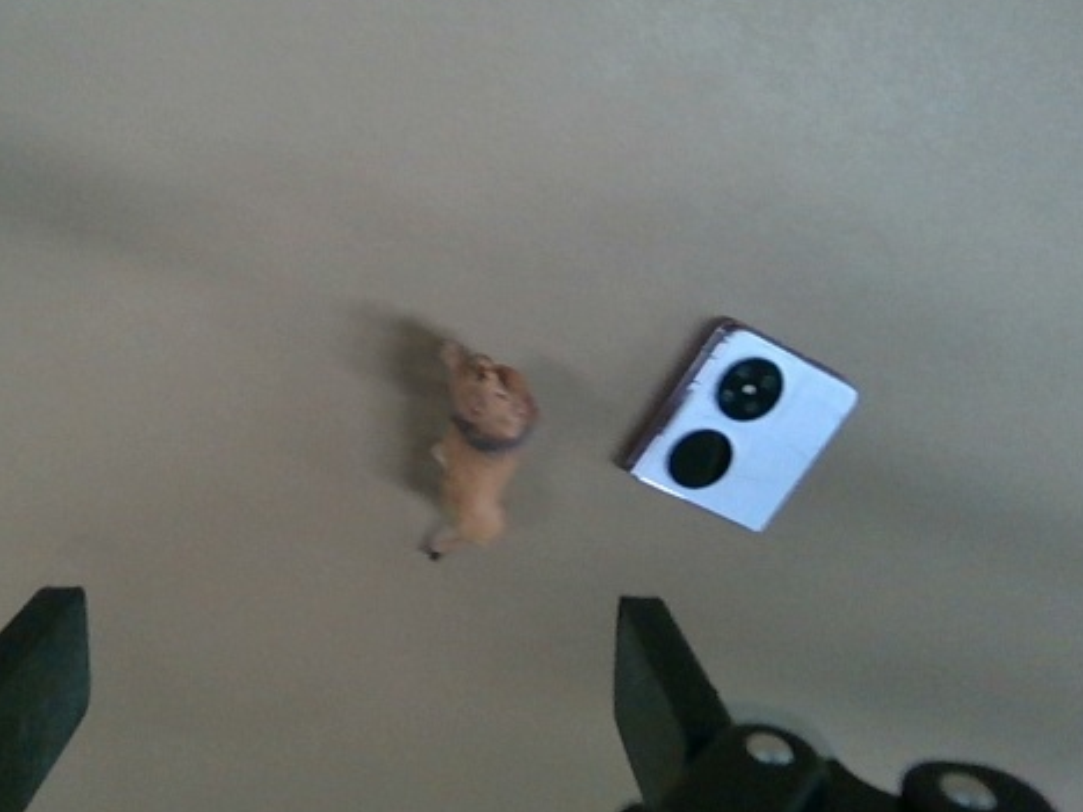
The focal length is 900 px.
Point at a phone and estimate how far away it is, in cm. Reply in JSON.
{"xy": [752, 416], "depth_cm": 40.5}
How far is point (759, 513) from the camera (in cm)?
42.7
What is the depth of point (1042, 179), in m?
0.389
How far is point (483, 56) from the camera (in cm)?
35.9
